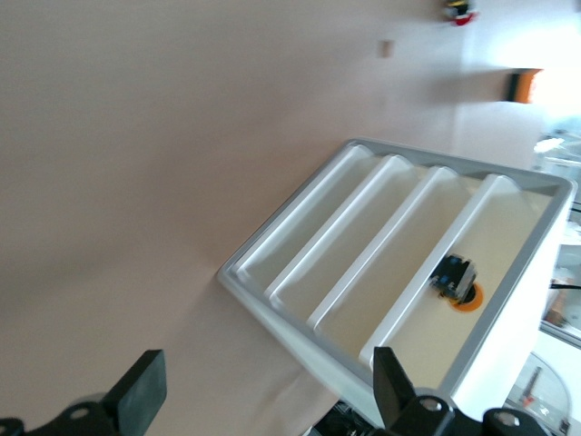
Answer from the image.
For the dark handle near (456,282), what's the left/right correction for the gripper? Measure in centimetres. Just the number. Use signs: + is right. +16.6
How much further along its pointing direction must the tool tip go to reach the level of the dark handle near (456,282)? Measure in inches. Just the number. 6.7
